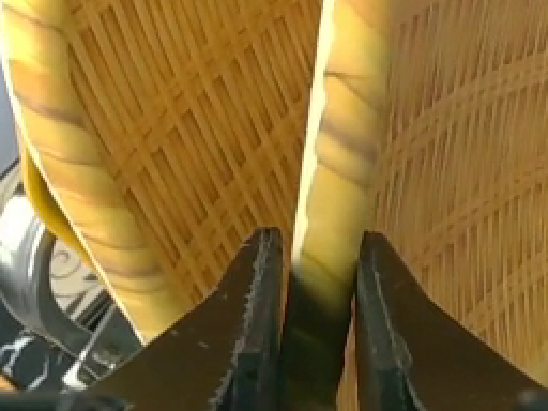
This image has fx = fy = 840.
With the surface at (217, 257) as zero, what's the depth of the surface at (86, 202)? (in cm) -4.2 cm.
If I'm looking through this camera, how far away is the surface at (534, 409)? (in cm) 3.4 cm.
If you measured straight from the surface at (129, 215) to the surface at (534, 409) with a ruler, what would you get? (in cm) 13.7 cm.
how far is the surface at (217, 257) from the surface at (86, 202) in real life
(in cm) 4.9 cm.
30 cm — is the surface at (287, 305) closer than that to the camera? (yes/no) Yes.
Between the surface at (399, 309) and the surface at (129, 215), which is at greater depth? The surface at (129, 215).
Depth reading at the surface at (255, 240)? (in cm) 13.6 cm.
